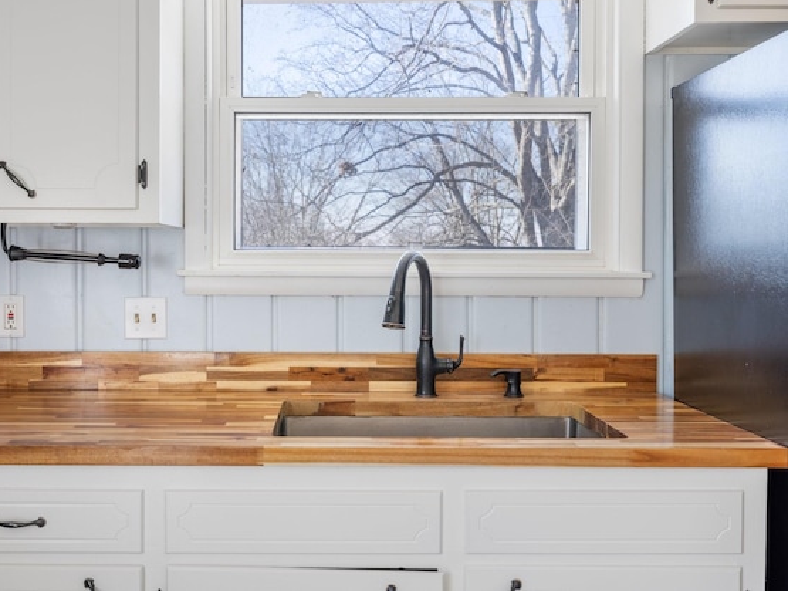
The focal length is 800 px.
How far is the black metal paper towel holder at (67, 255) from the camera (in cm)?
206.4
